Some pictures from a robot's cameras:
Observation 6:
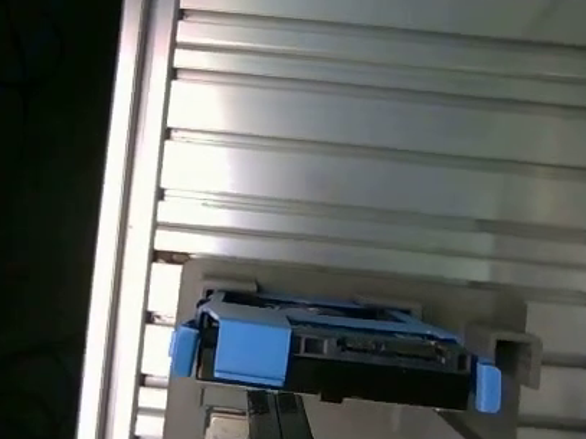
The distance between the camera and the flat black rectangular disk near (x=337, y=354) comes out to 213 mm.
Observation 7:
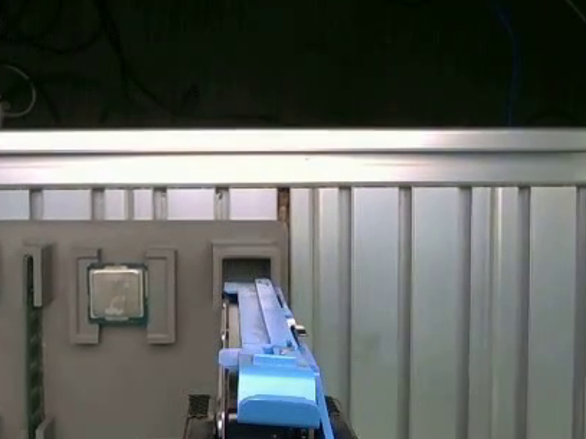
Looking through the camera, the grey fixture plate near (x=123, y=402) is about 357 mm away.
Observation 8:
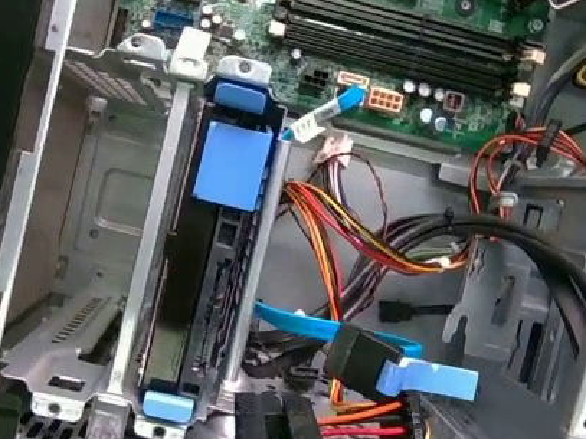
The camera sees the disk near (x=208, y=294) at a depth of 193 mm.
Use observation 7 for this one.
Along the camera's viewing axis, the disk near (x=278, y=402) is 128 mm out.
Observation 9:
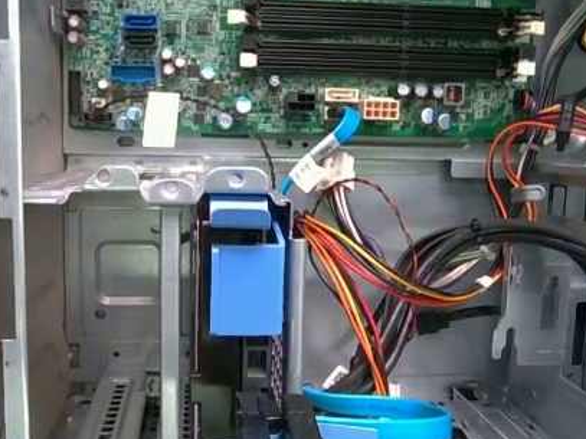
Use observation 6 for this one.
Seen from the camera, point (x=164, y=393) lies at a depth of 359 mm.
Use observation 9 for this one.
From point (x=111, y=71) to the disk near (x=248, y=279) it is 166 mm.
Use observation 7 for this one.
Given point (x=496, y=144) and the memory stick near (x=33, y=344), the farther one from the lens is point (x=496, y=144).
